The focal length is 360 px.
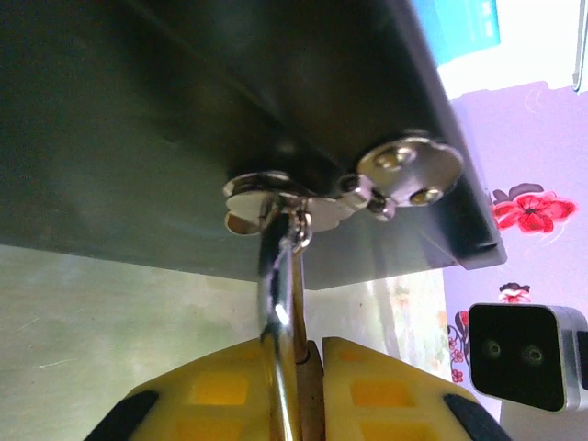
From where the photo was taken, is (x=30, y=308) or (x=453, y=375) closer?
(x=30, y=308)

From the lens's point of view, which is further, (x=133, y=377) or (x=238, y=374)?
(x=133, y=377)

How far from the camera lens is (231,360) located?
7.2 cm

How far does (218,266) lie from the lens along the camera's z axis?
0.422ft

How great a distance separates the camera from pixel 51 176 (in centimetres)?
6.6

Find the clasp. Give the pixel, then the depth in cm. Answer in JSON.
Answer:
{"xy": [327, 214], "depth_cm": 7.9}

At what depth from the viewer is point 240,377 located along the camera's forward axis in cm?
6.7

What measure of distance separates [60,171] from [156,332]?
0.076 meters

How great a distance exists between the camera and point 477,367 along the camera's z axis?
0.169 metres

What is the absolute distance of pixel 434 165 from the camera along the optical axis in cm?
6.4

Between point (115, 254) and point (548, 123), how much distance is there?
0.710 meters

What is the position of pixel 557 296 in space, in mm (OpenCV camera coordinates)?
(403, 116, 548)

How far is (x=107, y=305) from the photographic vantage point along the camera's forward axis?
11.1 centimetres

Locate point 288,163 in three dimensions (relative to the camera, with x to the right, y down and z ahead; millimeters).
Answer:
(-1, -10, 65)

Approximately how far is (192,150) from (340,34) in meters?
0.031

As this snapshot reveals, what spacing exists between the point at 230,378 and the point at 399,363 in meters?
0.035

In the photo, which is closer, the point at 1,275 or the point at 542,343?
the point at 1,275

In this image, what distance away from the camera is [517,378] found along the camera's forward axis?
6.07 inches
